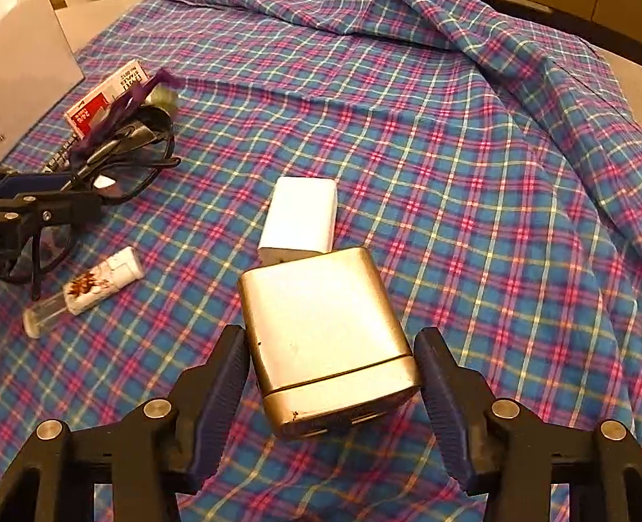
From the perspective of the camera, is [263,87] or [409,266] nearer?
[409,266]

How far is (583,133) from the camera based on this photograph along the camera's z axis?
16.4 cm

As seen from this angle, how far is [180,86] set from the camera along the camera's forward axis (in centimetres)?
25.6

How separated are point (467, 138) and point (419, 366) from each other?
150mm

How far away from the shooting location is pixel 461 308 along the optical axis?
0.514 feet

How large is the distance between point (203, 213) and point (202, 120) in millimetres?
82

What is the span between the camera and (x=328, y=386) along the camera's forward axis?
3.89 inches

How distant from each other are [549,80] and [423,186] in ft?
0.384

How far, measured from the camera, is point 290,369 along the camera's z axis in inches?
3.99

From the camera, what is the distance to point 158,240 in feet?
0.617

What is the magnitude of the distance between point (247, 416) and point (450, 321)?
9.2 cm

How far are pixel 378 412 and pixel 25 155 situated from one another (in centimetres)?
34.3

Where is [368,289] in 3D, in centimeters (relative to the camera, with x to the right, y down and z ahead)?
(1.4, 0.9, 11.5)

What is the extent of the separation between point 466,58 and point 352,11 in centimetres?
10.6

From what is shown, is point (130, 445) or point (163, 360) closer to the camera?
point (130, 445)

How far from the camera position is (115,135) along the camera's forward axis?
7.89 inches

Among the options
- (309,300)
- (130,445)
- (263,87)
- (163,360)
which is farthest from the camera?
(263,87)

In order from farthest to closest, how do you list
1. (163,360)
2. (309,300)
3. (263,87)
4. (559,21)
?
1. (559,21)
2. (263,87)
3. (163,360)
4. (309,300)

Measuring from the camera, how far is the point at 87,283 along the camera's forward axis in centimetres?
17.0

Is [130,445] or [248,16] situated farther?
[248,16]

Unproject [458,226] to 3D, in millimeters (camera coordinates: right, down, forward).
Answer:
(67, -16, 177)

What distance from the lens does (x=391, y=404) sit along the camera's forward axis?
0.351 ft

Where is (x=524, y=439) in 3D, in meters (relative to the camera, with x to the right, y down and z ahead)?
(0.041, 0.038, 0.064)
